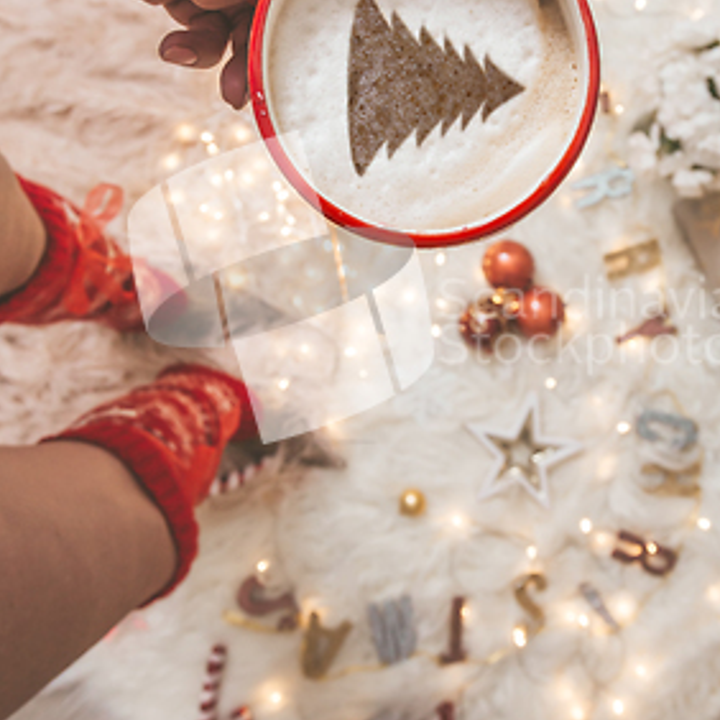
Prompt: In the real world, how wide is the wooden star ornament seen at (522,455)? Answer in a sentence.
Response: The wooden star ornament seen at (522,455) measures 3.3 in across.

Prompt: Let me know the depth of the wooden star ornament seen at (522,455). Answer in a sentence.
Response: From the lens, the wooden star ornament seen at (522,455) is about 24.5 in away.

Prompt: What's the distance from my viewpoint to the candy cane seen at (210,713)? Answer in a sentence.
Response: In this image, the depth of the candy cane seen at (210,713) is roughly 23.5 in.

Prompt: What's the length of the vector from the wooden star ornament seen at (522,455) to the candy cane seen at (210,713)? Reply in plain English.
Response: Straight-line distance, the wooden star ornament seen at (522,455) to the candy cane seen at (210,713): 11.5 in.

